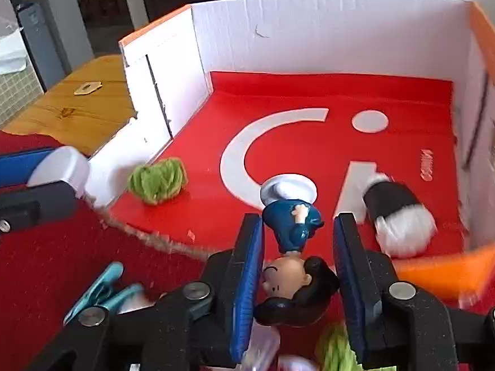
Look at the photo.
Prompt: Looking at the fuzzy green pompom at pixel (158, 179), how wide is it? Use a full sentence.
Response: Side to side, the width of the fuzzy green pompom at pixel (158, 179) is about 3.1 cm.

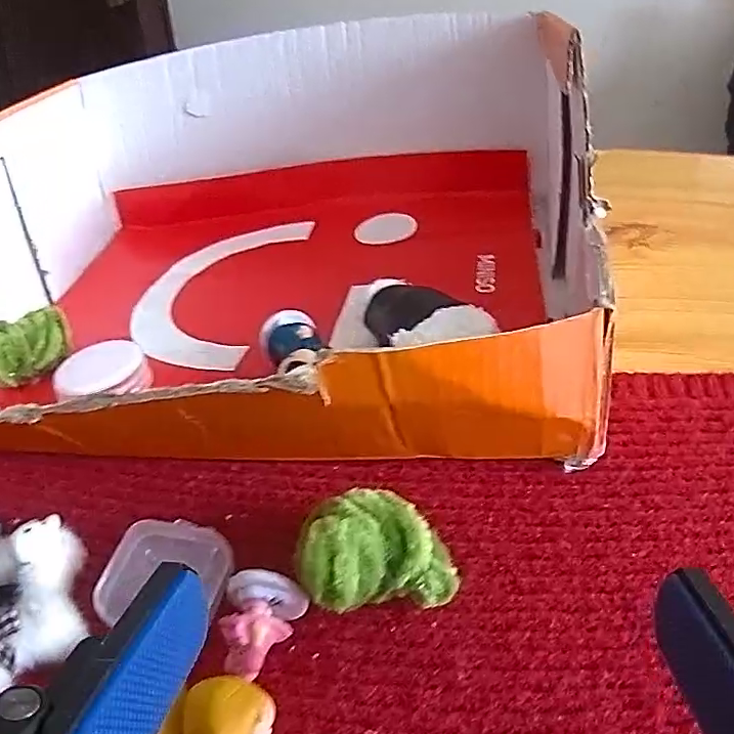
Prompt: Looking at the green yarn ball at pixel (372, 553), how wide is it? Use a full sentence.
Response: Side to side, the width of the green yarn ball at pixel (372, 553) is about 3.7 cm.

